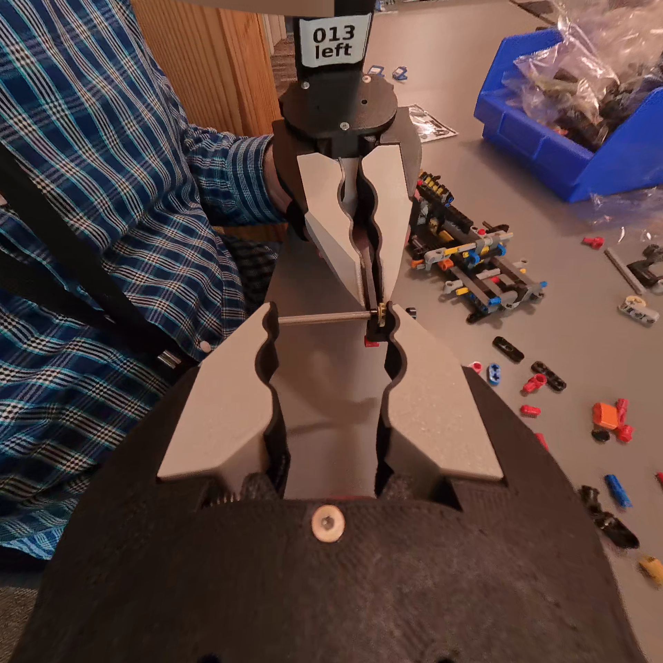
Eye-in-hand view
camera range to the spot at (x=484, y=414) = 7.5cm
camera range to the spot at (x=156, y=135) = 22.4cm
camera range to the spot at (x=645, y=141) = 25.6cm
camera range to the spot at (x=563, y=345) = 21.1cm
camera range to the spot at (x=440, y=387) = 8.3cm
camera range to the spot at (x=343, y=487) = 16.8cm
